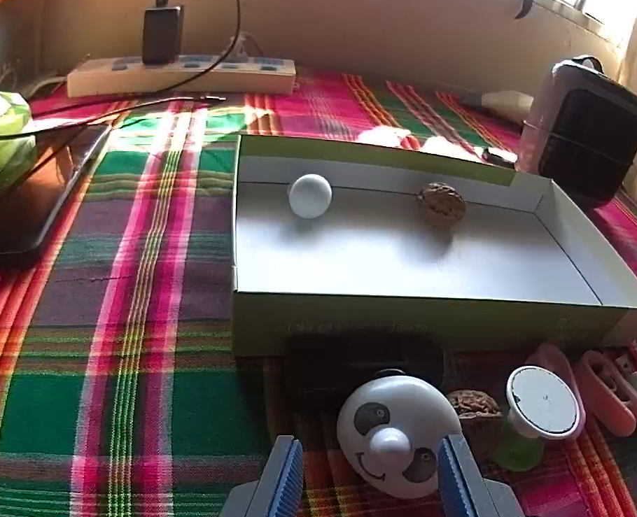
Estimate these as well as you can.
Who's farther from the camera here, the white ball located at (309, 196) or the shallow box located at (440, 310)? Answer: white ball
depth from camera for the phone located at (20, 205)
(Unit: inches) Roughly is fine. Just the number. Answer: 9
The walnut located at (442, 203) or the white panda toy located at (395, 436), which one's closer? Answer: white panda toy
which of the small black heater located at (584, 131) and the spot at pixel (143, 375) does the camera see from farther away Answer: small black heater located at (584, 131)
